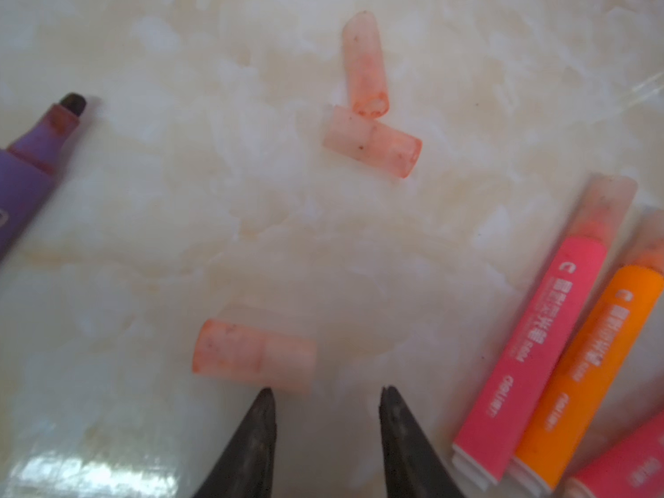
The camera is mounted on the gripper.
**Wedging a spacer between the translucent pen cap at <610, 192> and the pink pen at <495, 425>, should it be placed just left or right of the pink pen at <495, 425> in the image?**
right

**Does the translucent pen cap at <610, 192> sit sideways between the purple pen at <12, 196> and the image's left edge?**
no

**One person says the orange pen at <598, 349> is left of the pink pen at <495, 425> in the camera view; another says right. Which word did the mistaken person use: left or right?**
left

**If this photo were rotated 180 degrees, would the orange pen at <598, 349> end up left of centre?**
yes

